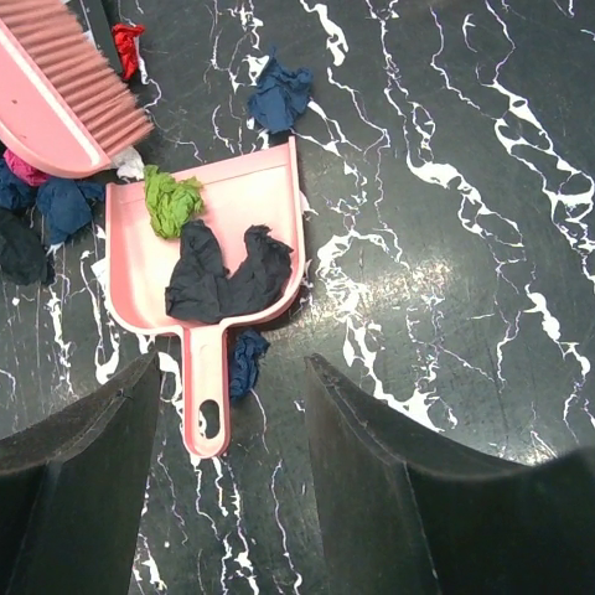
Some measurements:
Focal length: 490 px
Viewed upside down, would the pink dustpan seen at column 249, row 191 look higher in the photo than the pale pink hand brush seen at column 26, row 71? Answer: yes
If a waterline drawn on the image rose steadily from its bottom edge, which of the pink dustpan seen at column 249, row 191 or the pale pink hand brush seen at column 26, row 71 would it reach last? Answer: the pale pink hand brush
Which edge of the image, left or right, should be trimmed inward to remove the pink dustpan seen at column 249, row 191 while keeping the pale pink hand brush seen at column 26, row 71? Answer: right
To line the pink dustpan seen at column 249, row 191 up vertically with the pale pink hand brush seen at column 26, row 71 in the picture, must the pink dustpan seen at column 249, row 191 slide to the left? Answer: yes
